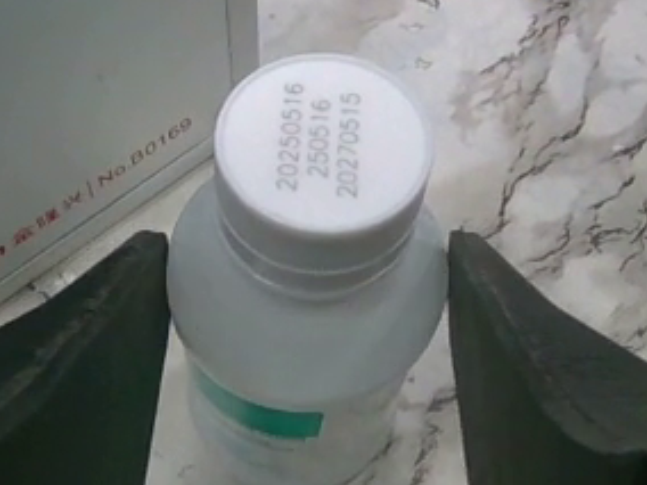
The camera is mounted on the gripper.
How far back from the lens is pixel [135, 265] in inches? 5.1 in from the camera.
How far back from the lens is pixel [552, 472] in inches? 2.9 in from the camera.
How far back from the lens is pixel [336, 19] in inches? 10.1 in from the camera.
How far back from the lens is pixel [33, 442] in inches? 3.3 in from the camera.
